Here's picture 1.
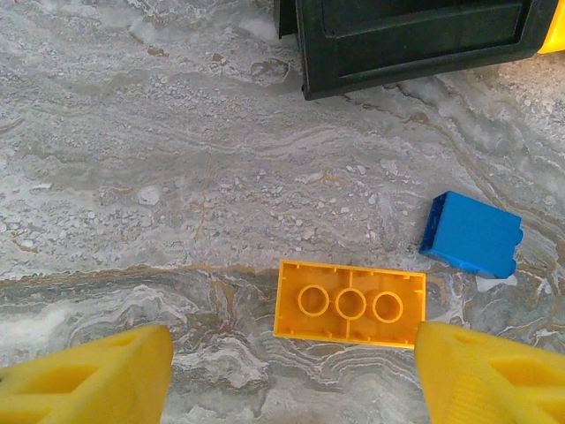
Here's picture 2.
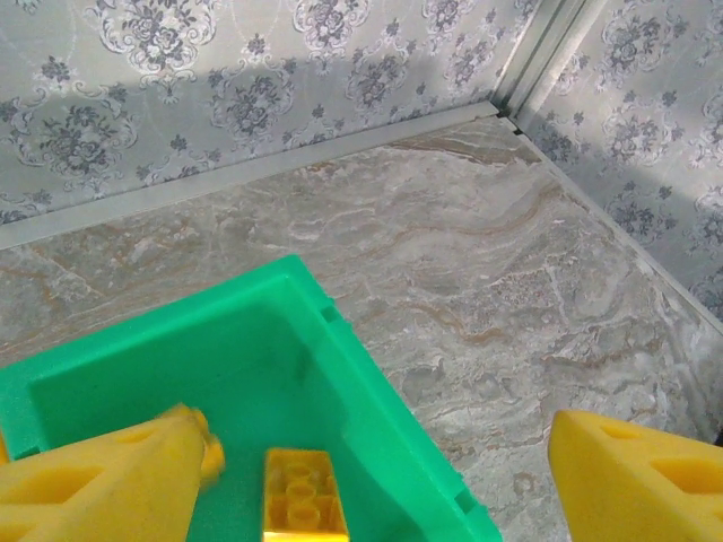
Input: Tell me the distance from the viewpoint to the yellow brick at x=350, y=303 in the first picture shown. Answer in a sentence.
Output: It's 0.151 m away.
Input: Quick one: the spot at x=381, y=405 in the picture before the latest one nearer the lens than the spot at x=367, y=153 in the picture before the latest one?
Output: yes
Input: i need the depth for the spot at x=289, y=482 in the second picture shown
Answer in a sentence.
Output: I'd say 0.187 m.
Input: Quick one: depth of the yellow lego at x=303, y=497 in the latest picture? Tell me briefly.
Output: Estimated at 0.181 m.
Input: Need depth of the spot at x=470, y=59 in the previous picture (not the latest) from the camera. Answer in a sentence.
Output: The spot at x=470, y=59 in the previous picture (not the latest) sits about 0.166 m away.
